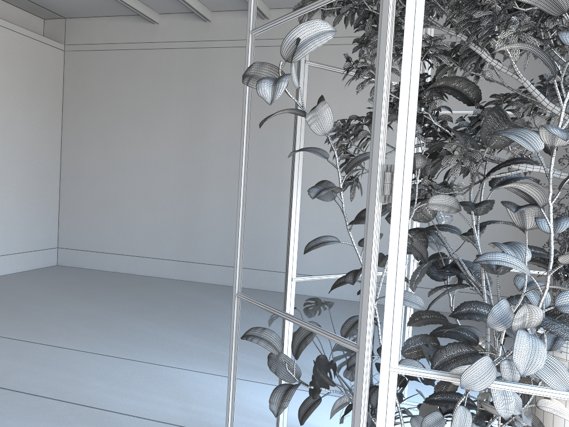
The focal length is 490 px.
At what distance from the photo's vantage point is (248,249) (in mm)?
7763

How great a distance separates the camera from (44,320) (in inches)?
215

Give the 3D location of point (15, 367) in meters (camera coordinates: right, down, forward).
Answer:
(-2.24, 1.28, 4.10)

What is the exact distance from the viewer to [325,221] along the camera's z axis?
7399 millimetres

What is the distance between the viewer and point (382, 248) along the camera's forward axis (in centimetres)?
718

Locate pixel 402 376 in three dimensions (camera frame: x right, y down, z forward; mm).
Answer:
(648, 895, 2703)

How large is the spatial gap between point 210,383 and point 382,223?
394cm

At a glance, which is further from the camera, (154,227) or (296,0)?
(154,227)

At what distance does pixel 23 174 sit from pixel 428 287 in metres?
6.54

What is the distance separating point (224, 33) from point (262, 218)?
2.96 metres

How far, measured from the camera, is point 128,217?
27.4 ft

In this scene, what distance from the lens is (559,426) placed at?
198 centimetres

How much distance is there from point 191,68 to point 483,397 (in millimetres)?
7104

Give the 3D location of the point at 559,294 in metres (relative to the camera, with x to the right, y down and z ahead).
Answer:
(0.68, 0.20, 1.22)

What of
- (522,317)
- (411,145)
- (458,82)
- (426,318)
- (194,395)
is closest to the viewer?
(522,317)

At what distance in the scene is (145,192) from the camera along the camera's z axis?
27.0 feet

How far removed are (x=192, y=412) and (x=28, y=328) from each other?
2637mm

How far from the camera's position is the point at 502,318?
126 cm

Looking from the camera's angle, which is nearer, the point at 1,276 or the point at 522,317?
the point at 522,317

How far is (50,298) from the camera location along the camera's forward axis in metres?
6.42

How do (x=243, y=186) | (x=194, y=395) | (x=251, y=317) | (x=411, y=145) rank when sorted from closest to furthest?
(x=411, y=145)
(x=243, y=186)
(x=194, y=395)
(x=251, y=317)

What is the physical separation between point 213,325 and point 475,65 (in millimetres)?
4350
